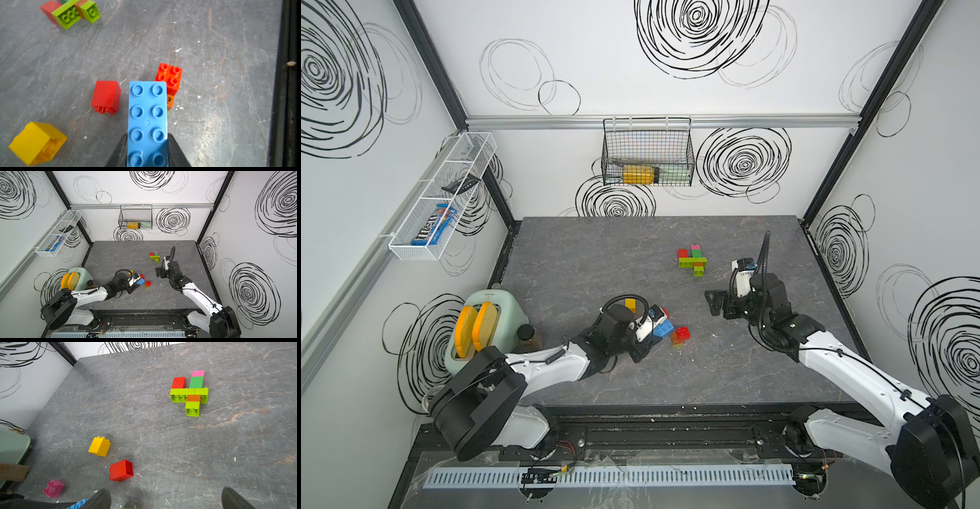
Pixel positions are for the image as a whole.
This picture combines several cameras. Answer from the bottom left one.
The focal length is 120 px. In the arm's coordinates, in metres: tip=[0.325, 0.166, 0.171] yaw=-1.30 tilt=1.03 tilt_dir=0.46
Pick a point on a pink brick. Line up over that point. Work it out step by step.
Pink brick: at (53, 488)
Going straight down, the gripper lands at: (190, 499)
Gap right in the image ≈ -0.340 m
Gap up in the image ≈ 0.020 m
Image right, in the arm's axes = (cos(yaw), sin(yaw)) = (cos(-1.30), sin(-1.30)) = (0.267, -0.964)
Image up, in the arm's axes = (-sin(yaw), cos(yaw)) = (0.964, 0.267)
Move = gap right × image right + gap up × image up = -0.340 × (0.267, -0.964) + 0.020 × (0.964, 0.267) = (-0.072, 0.333) m
Target = tip + move = (0.325, 0.166) + (-0.072, 0.333) = (0.253, 0.499) m
Distance to move = √((-0.072)² + 0.333²) = 0.341 m
Lined up before moving (within 0.02 m)? 0.341 ≥ 0.02, so no
